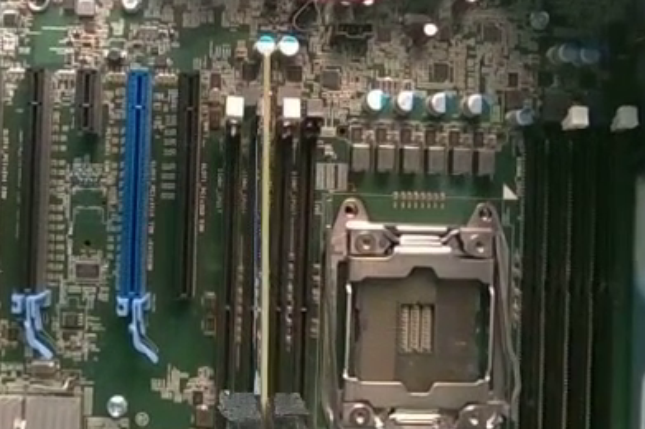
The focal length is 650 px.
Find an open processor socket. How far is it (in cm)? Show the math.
Pixel: (418, 327)
Edge pixels: (321, 322), (509, 329)
Span in the image = √((509 − 321)² + (329 − 322)²) = 188 px
True span ≈ 7.8 cm
Depth = focal length × true span / span in the image = 650 × 7.8 / 188 = 27.0 cm
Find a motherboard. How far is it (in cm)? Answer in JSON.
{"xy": [83, 238], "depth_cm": 26.8}
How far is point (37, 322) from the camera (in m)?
0.26
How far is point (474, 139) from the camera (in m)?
0.27
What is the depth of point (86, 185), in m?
0.27
